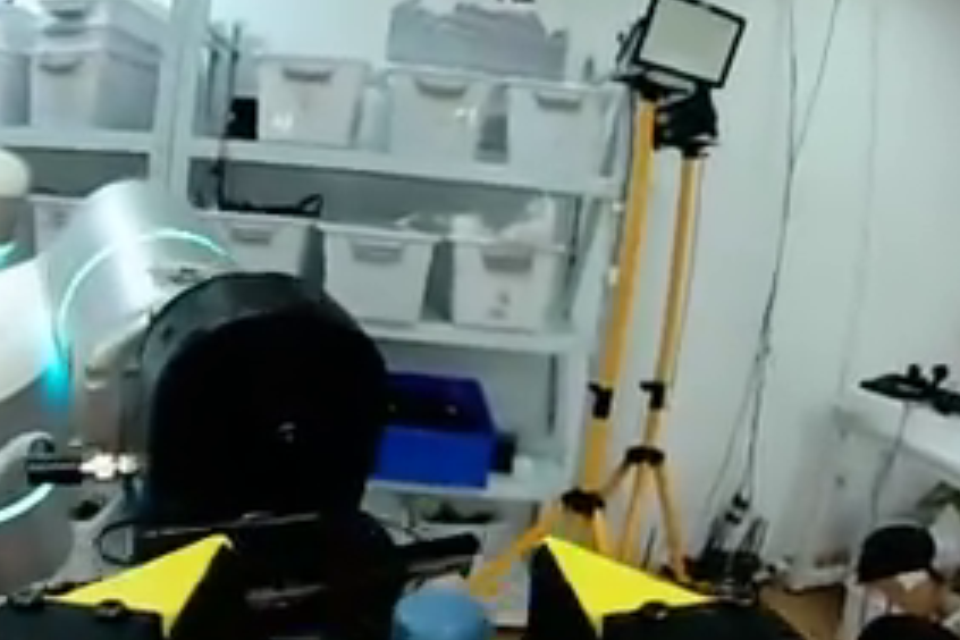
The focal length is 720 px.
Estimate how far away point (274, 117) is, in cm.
178.2
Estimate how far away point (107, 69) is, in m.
1.799
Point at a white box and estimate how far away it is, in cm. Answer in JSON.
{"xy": [379, 267], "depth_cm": 174.4}
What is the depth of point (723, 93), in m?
2.301
